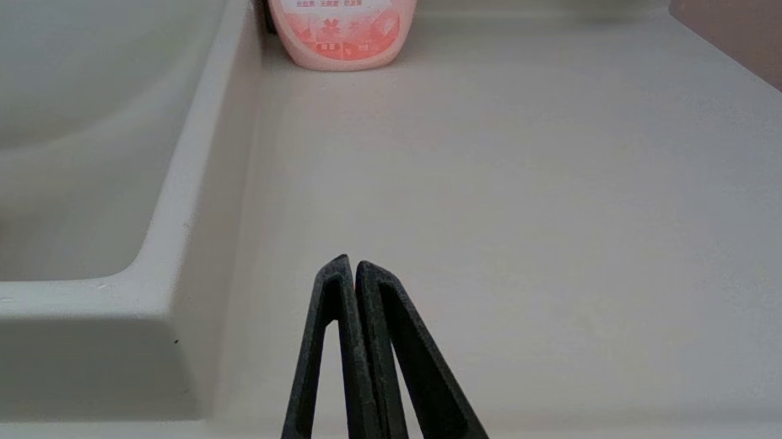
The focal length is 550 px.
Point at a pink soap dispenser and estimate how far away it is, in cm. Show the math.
Pixel: (340, 32)
Endpoints: (278, 33), (407, 33)
Apparent span = 407 - 278 = 129 px
Physical span ~ 9.2 cm
Distance = focal length * physical span / apparent span = 550 * 9.2 / 129 = 39.2 cm
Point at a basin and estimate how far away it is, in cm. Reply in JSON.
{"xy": [97, 95], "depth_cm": 41.2}
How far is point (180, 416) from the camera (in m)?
0.196
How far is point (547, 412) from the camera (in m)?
0.206
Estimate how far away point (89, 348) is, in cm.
17.2
